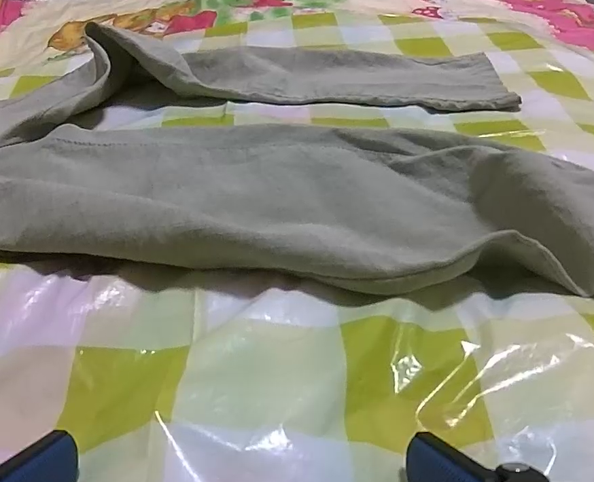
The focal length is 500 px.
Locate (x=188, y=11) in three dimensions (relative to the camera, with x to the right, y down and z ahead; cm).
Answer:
(-17.1, -39.2, 78.7)

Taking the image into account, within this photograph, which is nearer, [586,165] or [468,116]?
[586,165]

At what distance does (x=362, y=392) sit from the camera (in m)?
0.169

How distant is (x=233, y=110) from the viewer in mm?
381

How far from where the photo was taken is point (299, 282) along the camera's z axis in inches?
8.69

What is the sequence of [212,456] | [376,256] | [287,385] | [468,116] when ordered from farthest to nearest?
[468,116] → [376,256] → [287,385] → [212,456]

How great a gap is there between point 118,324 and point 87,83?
36.0 cm

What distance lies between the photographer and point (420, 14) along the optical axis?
0.730 metres

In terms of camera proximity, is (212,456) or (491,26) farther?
(491,26)

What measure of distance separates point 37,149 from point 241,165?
153 mm

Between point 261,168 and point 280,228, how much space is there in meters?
0.091

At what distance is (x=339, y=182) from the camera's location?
303mm

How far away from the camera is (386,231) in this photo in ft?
0.895

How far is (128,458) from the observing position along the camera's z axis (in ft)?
0.456

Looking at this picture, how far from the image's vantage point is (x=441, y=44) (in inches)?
21.30

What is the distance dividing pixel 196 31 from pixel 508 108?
0.424m

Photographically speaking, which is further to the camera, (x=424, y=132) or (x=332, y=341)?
(x=424, y=132)

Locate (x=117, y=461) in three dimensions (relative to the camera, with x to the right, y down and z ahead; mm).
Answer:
(-55, 67, 139)

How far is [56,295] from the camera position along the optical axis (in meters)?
0.224

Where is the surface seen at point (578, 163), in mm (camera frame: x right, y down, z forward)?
(203, -62, 326)

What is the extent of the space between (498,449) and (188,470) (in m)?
0.102

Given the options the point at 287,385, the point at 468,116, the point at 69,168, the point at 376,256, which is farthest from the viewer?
the point at 468,116

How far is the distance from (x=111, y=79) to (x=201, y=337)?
0.966 ft
